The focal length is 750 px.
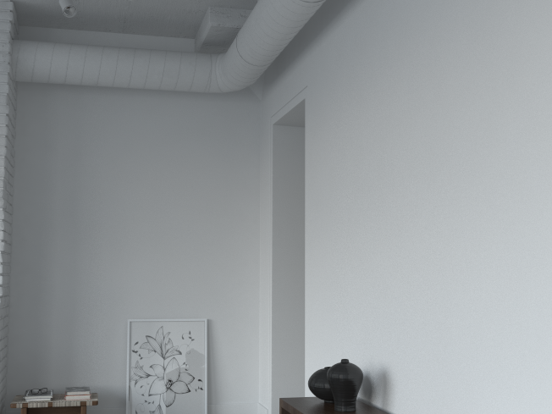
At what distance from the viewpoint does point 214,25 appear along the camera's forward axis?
5579mm

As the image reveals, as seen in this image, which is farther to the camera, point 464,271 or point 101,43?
point 101,43

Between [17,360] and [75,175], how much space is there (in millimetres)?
1505

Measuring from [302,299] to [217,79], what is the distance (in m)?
1.86

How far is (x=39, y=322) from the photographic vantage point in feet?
19.2

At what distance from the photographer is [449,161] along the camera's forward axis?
300 centimetres

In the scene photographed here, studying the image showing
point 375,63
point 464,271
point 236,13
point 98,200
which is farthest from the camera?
point 98,200

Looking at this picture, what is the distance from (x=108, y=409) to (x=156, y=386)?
1.34ft

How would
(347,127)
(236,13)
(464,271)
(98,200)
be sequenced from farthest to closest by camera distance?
(98,200) > (236,13) > (347,127) > (464,271)

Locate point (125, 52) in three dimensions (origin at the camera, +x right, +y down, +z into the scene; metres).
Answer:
(-1.15, -1.18, 5.72)

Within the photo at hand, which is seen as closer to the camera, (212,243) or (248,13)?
(248,13)

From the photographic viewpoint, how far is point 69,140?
6013 millimetres

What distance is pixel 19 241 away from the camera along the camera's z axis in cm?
585

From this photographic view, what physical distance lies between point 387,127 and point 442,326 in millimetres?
1072

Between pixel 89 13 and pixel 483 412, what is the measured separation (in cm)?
433

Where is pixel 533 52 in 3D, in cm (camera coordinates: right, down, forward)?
(84, -50, 245)

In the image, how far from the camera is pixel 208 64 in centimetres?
585

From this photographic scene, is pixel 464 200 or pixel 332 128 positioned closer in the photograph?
pixel 464 200

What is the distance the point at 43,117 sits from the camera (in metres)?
5.98

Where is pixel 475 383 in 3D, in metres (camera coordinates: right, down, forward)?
(0.73, 0.65, 2.76)

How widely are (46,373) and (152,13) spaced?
9.51ft

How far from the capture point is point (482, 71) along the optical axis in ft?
9.09

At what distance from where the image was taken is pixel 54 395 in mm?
5588
